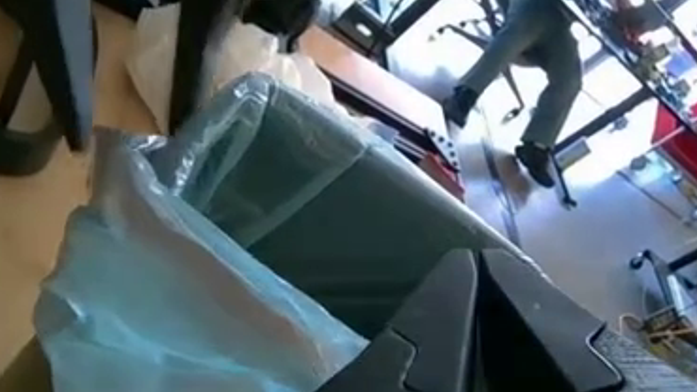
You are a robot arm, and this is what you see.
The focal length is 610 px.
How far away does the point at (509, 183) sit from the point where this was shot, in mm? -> 2943
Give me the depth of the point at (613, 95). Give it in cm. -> 331.8
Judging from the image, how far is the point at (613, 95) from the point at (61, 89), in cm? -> 353.4
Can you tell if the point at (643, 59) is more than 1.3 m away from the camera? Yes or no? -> Yes.
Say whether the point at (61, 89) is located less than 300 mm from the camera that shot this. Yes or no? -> Yes.
